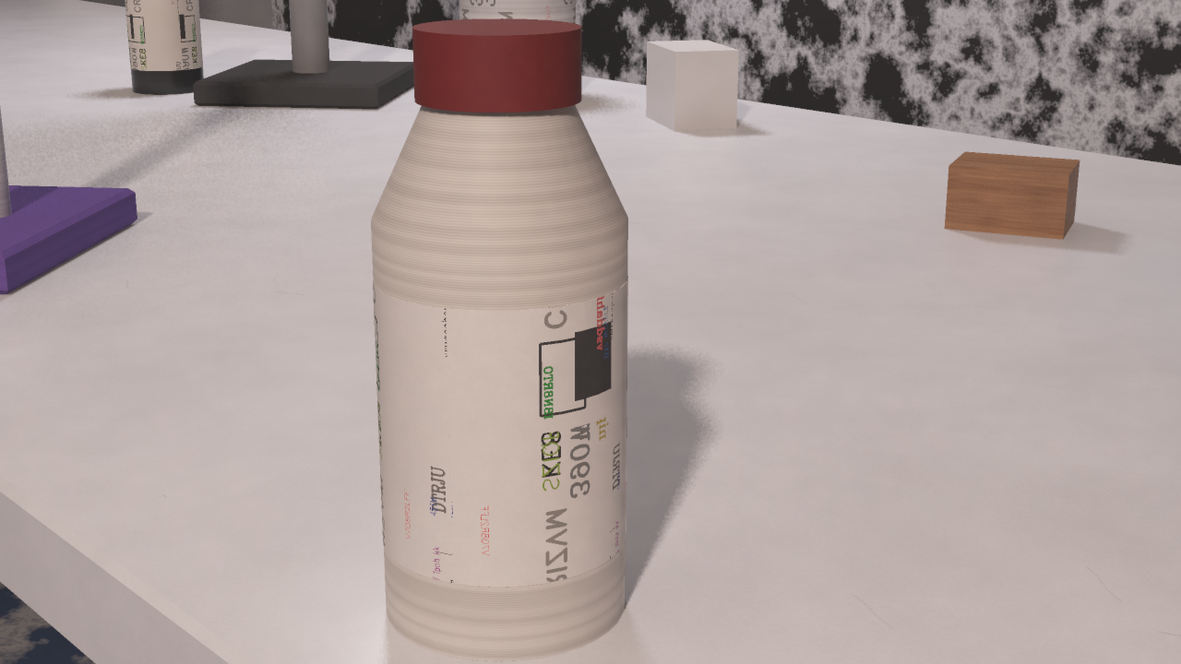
So how far away from us is the spot at pixel (1043, 580) in this picture? A rough figure will do. The depth of the spot at pixel (1043, 580) is 0.32 meters.
is the block at (1012, 195) further away than 0.9 meters from cam No.
From the camera's viewpoint, is the spot at pixel (459, 191) closer in than the spot at pixel (143, 181)? Yes.
depth check: the spot at pixel (46, 76) vs the spot at pixel (725, 449), which is farther From the camera's viewpoint, the farther of the spot at pixel (46, 76) and the spot at pixel (725, 449) is the spot at pixel (46, 76).
Could you estimate how far the bottle at (501, 351) is from the camera? A rough figure will do. Along the camera's viewing axis, the bottle at (501, 351) is 0.27 meters out.
Length of the straight line joining the block at (1012, 195) and the bottle at (501, 351)? A rough figure will do. The direct distance between the block at (1012, 195) and the bottle at (501, 351) works out to 0.39 meters.
I want to know how far the spot at pixel (416, 372) is from the camera. A rough figure will do. From where the picture was taken, the spot at pixel (416, 372) is about 0.27 meters away.
